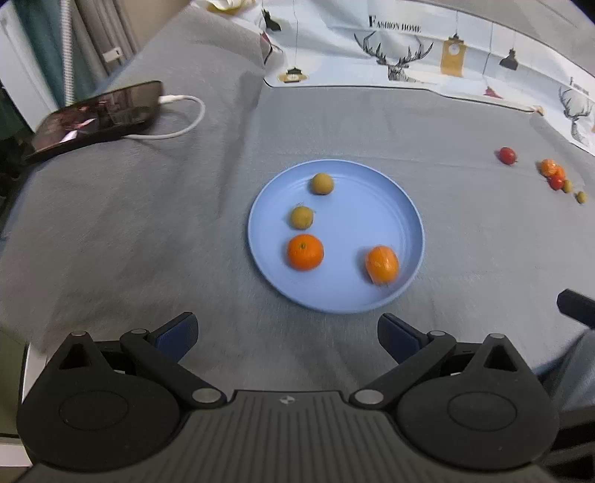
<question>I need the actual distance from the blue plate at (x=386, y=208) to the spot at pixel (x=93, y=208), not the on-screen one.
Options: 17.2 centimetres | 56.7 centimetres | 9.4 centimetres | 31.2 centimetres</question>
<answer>31.2 centimetres</answer>
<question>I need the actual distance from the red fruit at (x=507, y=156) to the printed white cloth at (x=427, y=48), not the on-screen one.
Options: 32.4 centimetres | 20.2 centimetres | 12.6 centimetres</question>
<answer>32.4 centimetres</answer>
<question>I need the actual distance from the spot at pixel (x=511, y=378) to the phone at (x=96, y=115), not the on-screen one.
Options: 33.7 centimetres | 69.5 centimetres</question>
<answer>33.7 centimetres</answer>
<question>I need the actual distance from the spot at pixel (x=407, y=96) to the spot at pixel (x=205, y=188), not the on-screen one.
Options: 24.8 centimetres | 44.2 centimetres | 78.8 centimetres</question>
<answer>44.2 centimetres</answer>
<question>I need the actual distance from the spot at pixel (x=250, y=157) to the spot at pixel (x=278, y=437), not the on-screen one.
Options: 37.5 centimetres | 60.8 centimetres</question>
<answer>37.5 centimetres</answer>
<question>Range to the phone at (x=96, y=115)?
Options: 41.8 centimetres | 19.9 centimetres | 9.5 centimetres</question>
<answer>19.9 centimetres</answer>
